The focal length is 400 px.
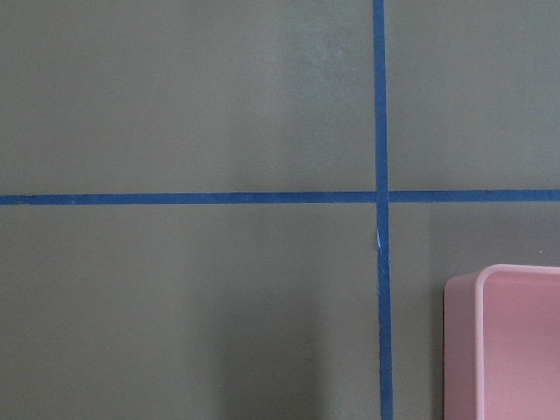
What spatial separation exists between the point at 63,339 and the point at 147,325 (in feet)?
0.270

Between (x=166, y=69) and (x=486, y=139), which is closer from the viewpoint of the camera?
(x=486, y=139)

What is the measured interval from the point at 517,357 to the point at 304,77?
30.1 centimetres

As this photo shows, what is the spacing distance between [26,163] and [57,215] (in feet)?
0.212

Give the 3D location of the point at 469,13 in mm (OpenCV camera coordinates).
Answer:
(172, -178, 369)

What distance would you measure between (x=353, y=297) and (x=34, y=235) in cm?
30.8

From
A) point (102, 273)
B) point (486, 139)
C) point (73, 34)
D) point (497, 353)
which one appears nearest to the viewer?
point (497, 353)

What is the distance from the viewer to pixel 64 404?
366mm

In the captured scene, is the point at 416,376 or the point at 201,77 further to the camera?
the point at 201,77

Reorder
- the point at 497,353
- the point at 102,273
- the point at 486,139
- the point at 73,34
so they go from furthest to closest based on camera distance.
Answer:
the point at 73,34, the point at 102,273, the point at 486,139, the point at 497,353

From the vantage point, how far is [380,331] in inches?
13.48

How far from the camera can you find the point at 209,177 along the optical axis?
14.87 inches

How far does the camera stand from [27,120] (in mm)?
408

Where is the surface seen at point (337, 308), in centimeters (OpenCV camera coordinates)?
(4.8, 8.6, 34.9)

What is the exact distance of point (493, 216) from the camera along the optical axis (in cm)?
34.4

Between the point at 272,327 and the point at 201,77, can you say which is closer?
the point at 272,327

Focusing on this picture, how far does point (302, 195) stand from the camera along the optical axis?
365 millimetres

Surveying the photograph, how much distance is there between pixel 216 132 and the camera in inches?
15.06

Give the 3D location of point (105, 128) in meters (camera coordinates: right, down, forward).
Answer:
(-0.172, -0.079, 0.396)

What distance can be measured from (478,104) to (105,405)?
0.426m

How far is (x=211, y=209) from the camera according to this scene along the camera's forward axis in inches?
14.71

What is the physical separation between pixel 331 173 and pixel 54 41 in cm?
31.6

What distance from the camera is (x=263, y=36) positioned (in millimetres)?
389
